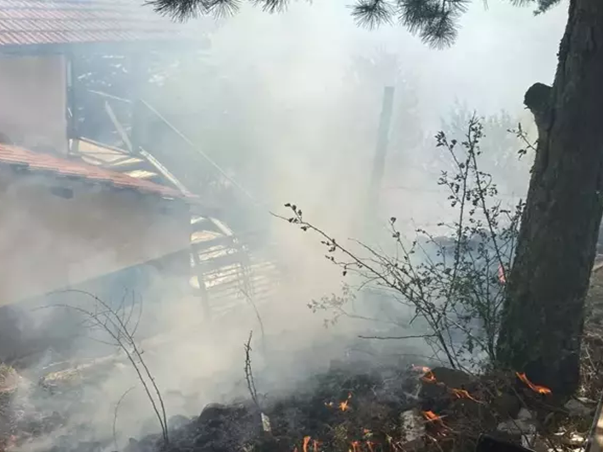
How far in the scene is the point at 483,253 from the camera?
4480 millimetres

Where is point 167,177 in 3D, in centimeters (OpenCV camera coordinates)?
(-290, -104, 1307)

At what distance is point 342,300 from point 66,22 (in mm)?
7981

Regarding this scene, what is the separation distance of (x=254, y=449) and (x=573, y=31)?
136 inches

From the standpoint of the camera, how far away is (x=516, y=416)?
3.72 meters

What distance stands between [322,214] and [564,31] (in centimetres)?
1374

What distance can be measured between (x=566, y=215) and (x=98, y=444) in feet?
15.3

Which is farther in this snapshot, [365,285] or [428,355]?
[365,285]

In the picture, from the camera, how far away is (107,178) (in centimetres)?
969

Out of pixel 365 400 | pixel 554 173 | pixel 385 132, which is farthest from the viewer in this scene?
pixel 385 132

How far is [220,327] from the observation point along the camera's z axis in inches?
392

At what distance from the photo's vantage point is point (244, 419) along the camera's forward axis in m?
4.92

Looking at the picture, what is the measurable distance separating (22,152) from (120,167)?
141 inches

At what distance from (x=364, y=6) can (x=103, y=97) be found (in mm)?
10674

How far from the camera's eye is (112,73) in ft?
48.8

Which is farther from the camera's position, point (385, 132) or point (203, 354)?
point (385, 132)

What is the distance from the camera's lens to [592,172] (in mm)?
3638

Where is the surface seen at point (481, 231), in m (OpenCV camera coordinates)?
(1.41, 0.04, 4.71)

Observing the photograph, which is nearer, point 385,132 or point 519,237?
point 519,237

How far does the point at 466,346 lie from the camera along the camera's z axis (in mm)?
4804

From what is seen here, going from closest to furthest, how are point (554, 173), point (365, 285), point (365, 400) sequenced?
point (554, 173)
point (365, 400)
point (365, 285)

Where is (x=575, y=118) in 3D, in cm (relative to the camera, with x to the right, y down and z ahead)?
(164, -64, 359)

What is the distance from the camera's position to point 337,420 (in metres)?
4.47
